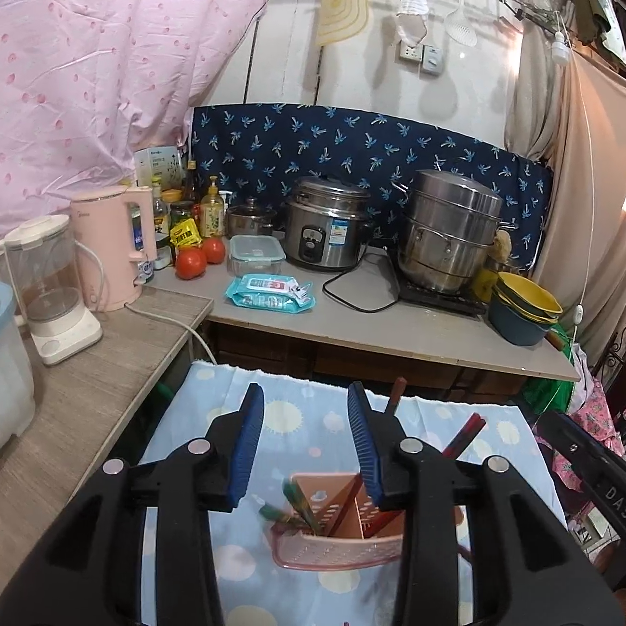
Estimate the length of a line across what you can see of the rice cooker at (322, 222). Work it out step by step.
Physical size ≈ 26.0 cm
Opposite edges: (286, 218), (371, 228)
Size in the image = √((371 - 286)² + (228 - 218)²) = 86 px
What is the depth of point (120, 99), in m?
0.551
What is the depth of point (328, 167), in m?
0.971
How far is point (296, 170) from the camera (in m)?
1.000
